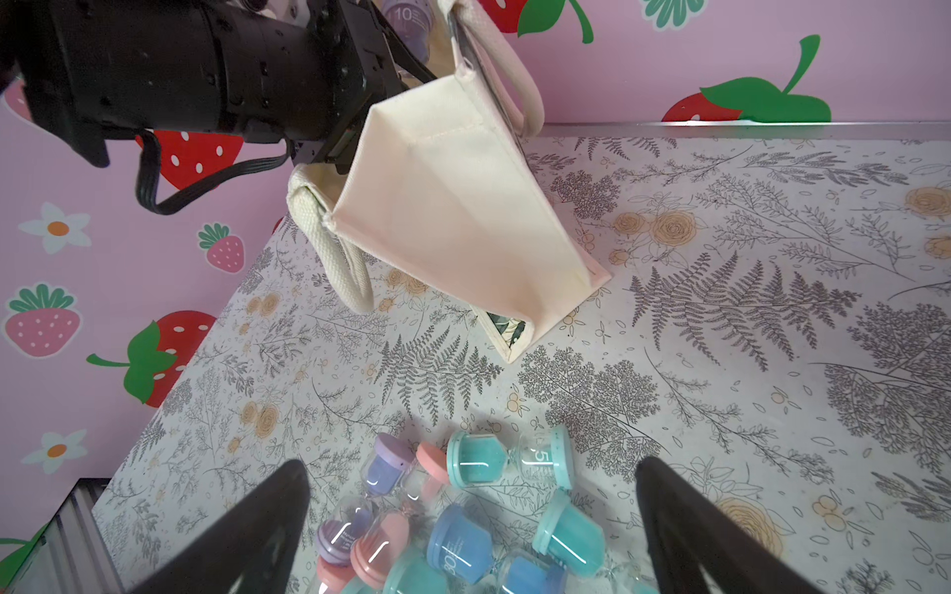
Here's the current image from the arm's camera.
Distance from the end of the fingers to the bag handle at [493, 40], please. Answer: around 19.1 centimetres
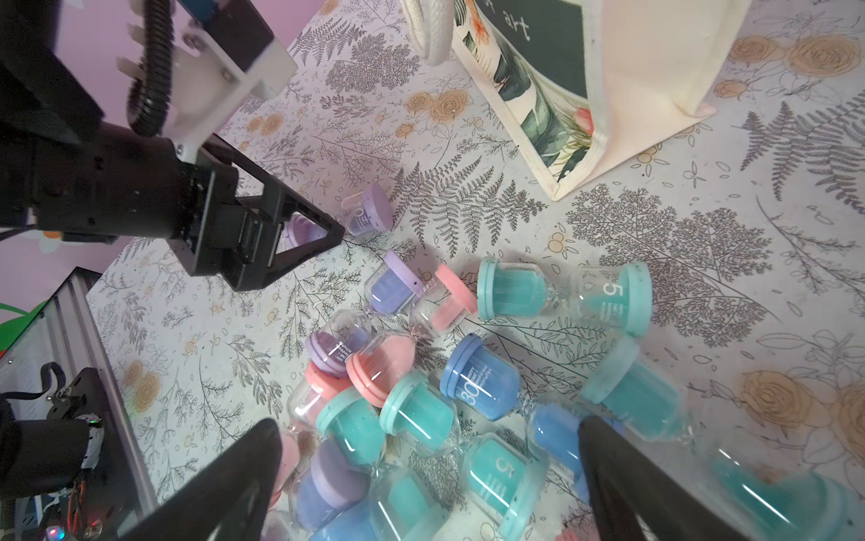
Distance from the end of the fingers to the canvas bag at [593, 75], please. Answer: around 18.9 centimetres
